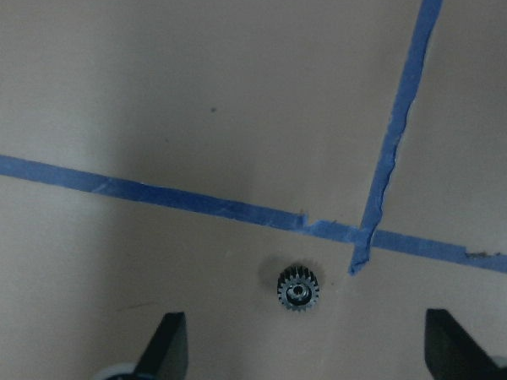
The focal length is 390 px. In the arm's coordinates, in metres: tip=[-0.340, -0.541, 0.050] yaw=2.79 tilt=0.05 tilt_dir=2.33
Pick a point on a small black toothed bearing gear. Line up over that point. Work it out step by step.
Small black toothed bearing gear: at (297, 282)
Spot straight below the gripper: (294, 280)
Gap right in the image ≈ 0.002 m
Gap up in the image ≈ -0.002 m
Image right, in the arm's axes = (cos(yaw), sin(yaw)) = (cos(2.79), sin(2.79)) = (-0.939, 0.344)
Image up, in the arm's axes = (-sin(yaw), cos(yaw)) = (-0.344, -0.939)
Move = gap right × image right + gap up × image up = 0.002 × (-0.939, 0.344) + (-0.002) × (-0.344, -0.939) = (-0.001, 0.003) m
Goal = tip + move = (-0.340, -0.541) + (-0.001, 0.003) = (-0.341, -0.538) m
Length of the move = √((-0.001)² + 0.003²) = 0.003 m
Lined up before moving (within 0.02 m)? 0.003 < 0.02, so yes
